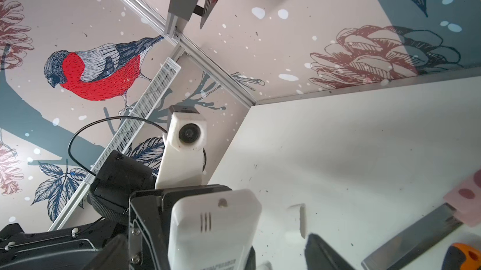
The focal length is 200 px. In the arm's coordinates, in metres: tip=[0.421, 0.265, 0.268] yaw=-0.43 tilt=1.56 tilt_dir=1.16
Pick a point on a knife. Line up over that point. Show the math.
Knife: pixel (410, 242)
Going straight down, the gripper lands: below the image
Gap right in the image ≈ 0.061 m
Gap up in the image ≈ 0.075 m
Image right, in the arm's axes = (cos(yaw), sin(yaw)) = (cos(-0.43), sin(-0.43)) = (0.909, -0.417)
Image up, in the arm's axes = (-sin(yaw), cos(yaw)) = (0.417, 0.909)
Move = gap right × image right + gap up × image up = 0.061 × (0.909, -0.417) + 0.075 × (0.417, 0.909) = (0.087, 0.043) m
Goal = tip + move = (0.421, 0.265) + (0.087, 0.043) = (0.508, 0.308) m
Distance to move = √(0.087² + 0.043²) = 0.097 m
Lined up before the move (within 0.02 m)? 0.097 ≥ 0.02, so no
